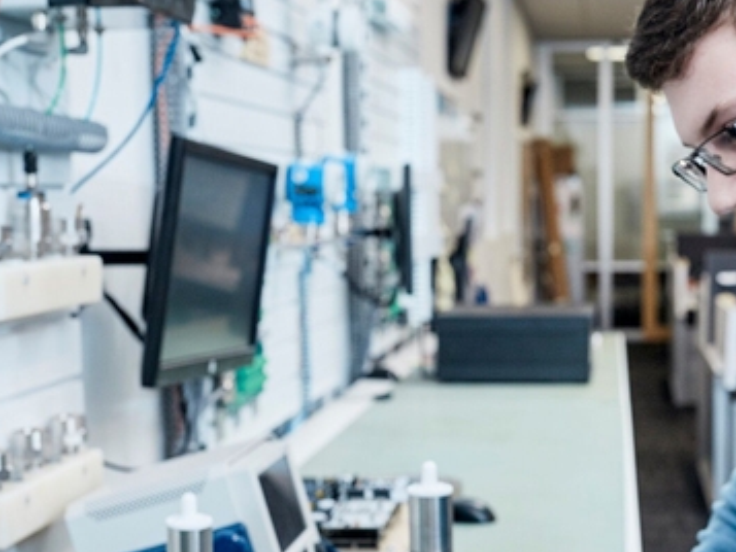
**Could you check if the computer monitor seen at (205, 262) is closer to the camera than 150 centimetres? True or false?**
False.

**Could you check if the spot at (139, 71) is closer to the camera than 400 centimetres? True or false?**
True.

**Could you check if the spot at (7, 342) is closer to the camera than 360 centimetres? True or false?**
True.

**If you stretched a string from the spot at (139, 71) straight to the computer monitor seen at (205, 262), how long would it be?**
Approx. 263 millimetres.

